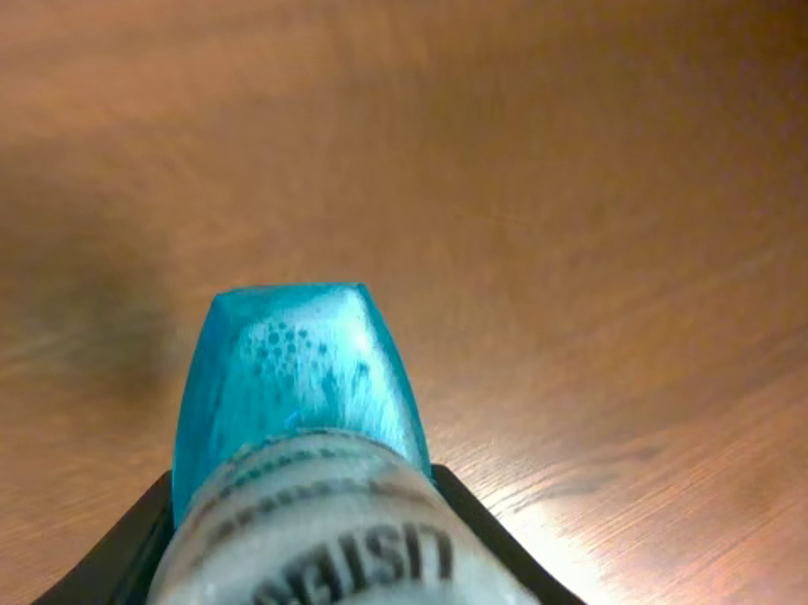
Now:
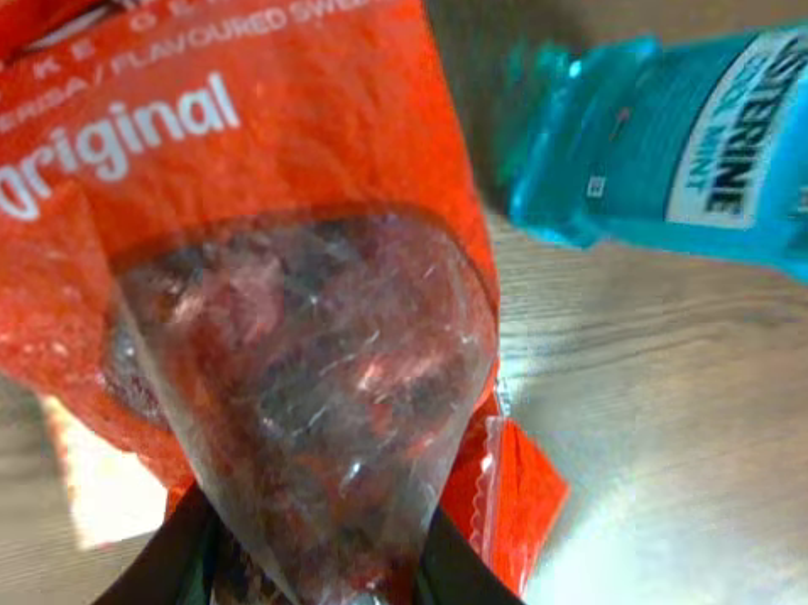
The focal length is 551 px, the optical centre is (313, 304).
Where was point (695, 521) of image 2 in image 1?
out of view
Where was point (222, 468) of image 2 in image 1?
moved
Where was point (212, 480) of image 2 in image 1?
moved
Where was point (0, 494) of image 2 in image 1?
out of view
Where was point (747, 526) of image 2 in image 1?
out of view
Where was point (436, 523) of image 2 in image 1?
on the gripper
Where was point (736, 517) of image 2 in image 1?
out of view
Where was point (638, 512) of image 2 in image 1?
out of view
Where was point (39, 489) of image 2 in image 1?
out of view
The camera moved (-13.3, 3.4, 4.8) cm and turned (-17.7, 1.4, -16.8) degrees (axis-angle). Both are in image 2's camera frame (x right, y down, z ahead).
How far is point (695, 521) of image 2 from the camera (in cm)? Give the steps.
Same point in image 1: out of view, so can't triangulate
Depth ≈ 32.5 cm
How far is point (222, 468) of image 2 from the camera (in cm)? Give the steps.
Same point in image 1: it moved, so can't triangulate
Depth ≈ 6.9 cm
